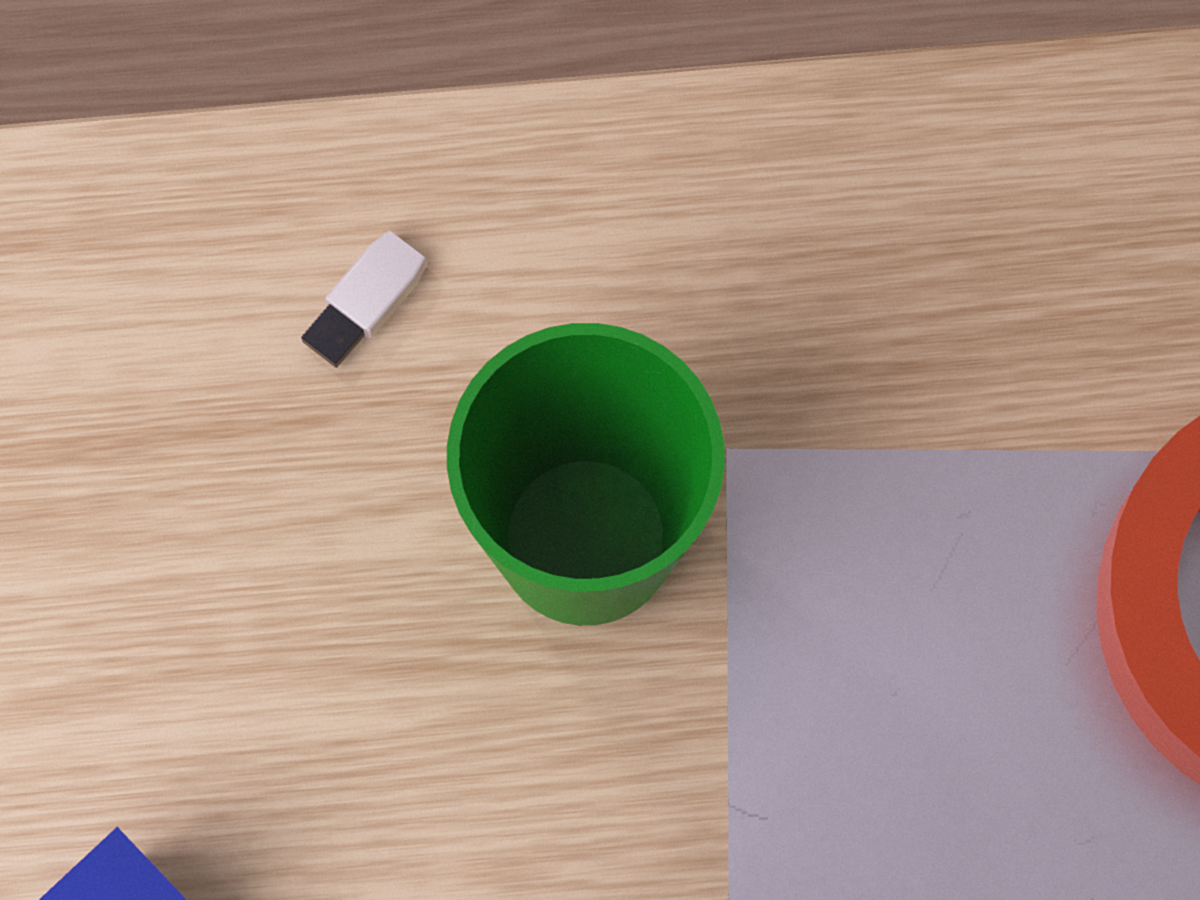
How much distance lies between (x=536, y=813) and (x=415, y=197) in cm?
17.0

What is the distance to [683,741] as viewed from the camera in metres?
0.846

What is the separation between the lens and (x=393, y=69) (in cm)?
180.4

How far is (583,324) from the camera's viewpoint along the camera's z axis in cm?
78.7

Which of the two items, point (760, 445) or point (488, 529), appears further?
point (760, 445)

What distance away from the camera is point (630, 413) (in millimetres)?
825

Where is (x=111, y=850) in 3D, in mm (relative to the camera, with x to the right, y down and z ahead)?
(-117, 96, 792)

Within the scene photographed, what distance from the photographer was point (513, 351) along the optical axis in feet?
2.577

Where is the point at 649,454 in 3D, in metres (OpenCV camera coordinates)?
(0.013, 0.001, 0.839)

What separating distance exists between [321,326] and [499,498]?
0.072 m

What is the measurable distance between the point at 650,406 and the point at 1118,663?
13.8cm

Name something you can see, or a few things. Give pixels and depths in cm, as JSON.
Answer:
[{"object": "cup", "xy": [585, 467], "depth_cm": 86.1}]

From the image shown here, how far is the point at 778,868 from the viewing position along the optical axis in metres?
0.837

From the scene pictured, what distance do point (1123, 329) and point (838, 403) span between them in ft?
0.259

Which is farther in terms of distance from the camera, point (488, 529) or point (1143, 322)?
point (1143, 322)

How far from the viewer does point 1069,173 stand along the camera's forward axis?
0.887 metres

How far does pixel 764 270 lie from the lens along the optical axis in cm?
88.0
